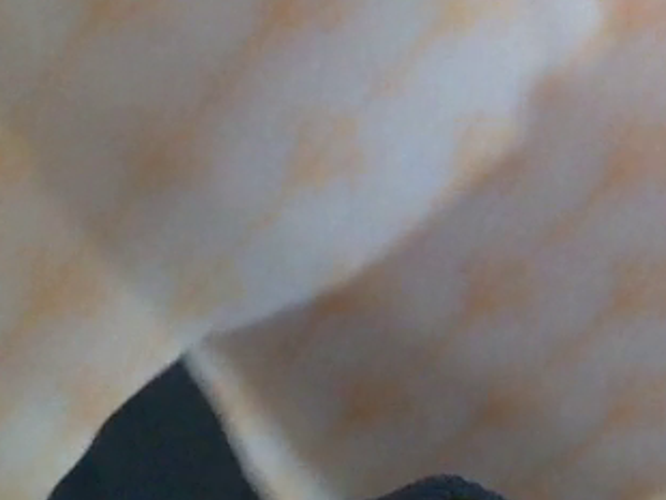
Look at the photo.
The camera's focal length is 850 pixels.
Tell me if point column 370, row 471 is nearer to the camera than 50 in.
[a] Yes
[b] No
[a]
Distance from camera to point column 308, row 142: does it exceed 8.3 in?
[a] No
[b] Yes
[b]
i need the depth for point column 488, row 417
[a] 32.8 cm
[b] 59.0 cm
[b]
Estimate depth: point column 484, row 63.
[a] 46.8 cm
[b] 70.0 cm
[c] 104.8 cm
[a]
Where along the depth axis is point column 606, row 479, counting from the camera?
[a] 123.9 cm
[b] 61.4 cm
[b]
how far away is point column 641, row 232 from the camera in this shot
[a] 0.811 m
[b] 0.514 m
[b]
